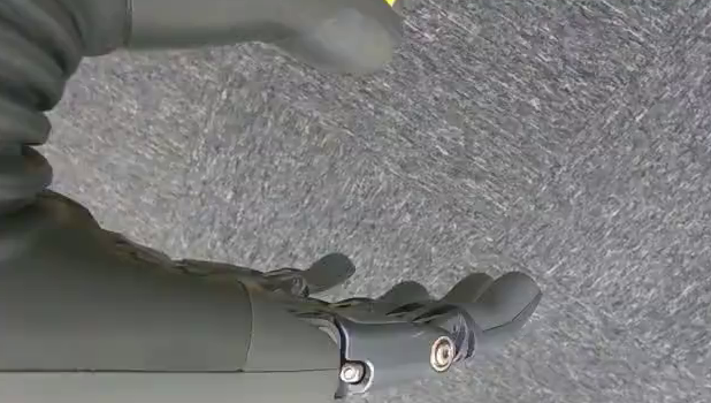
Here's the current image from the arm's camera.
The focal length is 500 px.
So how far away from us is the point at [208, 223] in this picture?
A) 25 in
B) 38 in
B
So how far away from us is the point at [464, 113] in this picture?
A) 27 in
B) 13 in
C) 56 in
A
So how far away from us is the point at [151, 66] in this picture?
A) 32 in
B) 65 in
A
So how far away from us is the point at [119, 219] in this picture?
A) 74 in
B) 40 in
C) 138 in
B
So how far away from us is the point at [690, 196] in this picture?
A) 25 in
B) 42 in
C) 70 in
A
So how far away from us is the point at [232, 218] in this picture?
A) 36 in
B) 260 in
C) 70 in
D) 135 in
A
